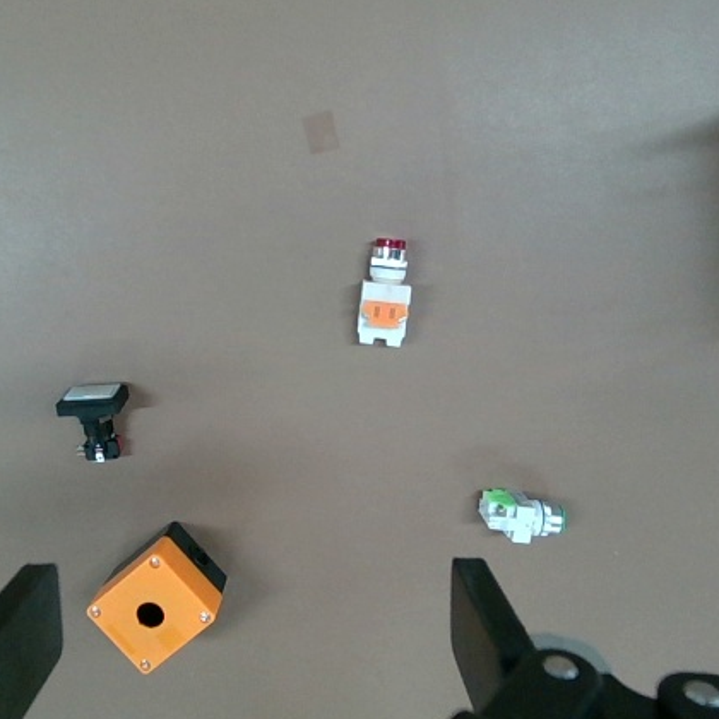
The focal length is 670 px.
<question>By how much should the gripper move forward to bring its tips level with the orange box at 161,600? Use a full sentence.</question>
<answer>Along where the gripper points, the separation between its tips and the orange box at 161,600 is 33 cm.</answer>
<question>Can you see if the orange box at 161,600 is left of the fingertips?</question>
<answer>yep</answer>
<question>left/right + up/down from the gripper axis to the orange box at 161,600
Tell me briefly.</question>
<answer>It's 10 cm to the left and 18 cm down.</answer>
